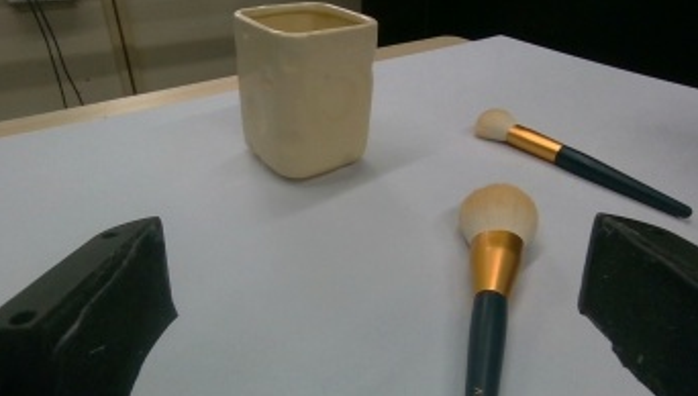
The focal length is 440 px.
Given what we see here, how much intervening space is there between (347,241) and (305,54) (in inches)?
4.70

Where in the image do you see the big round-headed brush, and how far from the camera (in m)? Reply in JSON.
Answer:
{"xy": [494, 266], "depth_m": 0.236}

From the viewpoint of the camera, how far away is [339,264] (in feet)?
0.86

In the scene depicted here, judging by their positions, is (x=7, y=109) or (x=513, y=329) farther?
(x=7, y=109)

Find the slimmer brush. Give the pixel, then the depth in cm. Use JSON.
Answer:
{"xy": [572, 160], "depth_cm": 36.0}

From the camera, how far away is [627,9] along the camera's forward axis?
40.03 inches

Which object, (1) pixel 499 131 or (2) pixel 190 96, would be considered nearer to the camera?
(1) pixel 499 131

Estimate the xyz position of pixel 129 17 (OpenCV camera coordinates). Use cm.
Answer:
(-67.8, -55.8, 134.2)

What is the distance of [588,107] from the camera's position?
48.8 cm

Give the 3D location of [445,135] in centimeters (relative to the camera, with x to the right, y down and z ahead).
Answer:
(8.9, -5.7, 41.2)

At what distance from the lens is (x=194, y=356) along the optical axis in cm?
20.3

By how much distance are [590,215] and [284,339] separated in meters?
0.23

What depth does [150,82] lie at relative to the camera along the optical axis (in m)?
1.47

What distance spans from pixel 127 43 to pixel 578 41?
1296mm

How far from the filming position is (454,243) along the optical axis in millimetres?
282

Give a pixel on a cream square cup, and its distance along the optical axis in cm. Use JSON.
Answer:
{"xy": [307, 86], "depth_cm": 28.6}

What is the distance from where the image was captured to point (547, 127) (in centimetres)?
43.7

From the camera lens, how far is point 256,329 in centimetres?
21.8

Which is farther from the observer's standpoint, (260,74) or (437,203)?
(437,203)

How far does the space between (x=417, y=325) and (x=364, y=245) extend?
66 millimetres
